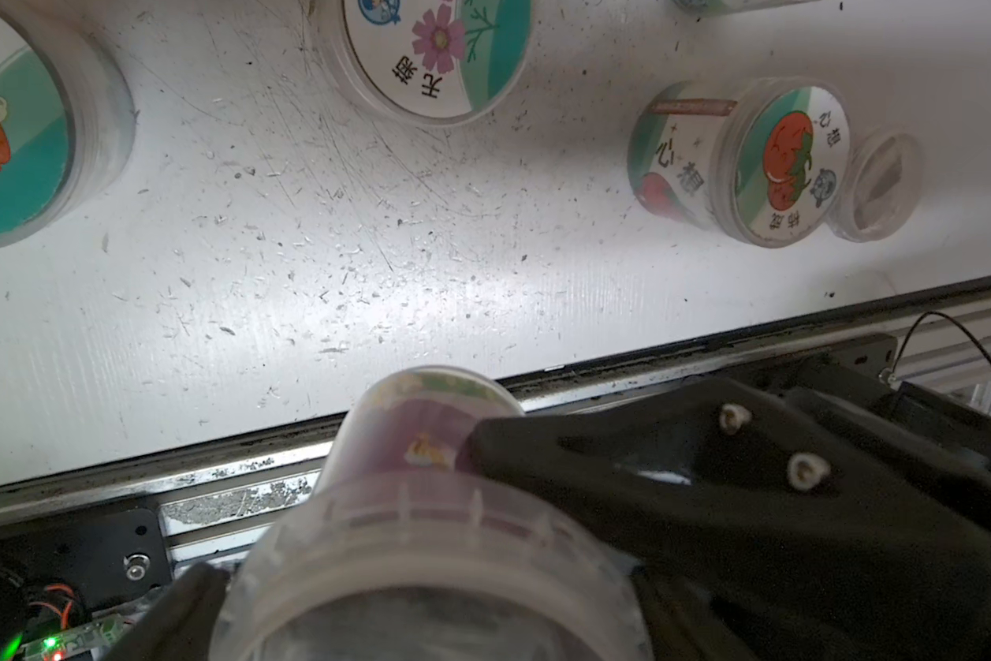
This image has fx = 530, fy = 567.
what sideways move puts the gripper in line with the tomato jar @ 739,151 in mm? 153 millimetres to the right
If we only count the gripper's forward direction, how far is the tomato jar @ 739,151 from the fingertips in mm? approx. 199 millimetres
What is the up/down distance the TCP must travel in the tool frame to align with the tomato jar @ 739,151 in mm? 28 millimetres up
